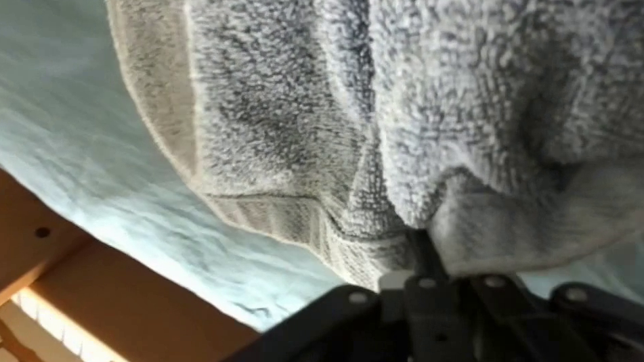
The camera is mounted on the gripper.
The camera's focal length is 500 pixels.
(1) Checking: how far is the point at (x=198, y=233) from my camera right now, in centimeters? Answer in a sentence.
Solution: In this image, the depth of the point at (x=198, y=233) is roughly 35.8 centimeters.
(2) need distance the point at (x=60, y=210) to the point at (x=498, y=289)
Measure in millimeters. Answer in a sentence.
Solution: The distance separating the point at (x=60, y=210) and the point at (x=498, y=289) is roughly 369 millimeters.
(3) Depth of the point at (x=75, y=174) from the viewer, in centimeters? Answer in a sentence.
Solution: From the viewpoint of this photo, the point at (x=75, y=174) is 35.3 centimeters away.
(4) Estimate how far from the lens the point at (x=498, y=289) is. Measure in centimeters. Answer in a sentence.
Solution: The point at (x=498, y=289) appears at a camera distance of 12.2 centimeters.
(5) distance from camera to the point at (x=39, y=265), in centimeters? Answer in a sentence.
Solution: Measured from the camera, the point at (x=39, y=265) is 46.8 centimeters away.
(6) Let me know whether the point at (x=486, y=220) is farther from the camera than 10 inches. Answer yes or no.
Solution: no
